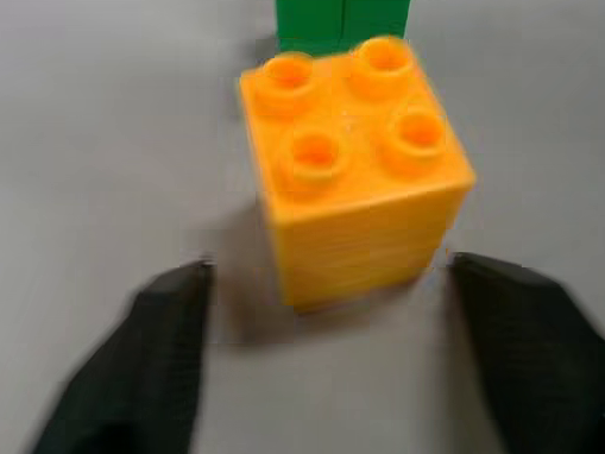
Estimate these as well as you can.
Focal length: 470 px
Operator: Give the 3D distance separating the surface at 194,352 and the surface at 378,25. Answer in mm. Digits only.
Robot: 94
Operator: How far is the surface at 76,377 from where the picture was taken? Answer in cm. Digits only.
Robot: 6.7
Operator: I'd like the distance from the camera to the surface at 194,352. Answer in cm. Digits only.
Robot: 8.5
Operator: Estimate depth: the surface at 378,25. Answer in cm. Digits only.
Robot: 12.4
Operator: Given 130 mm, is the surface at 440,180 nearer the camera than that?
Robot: Yes
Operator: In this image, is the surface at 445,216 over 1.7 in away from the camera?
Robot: Yes
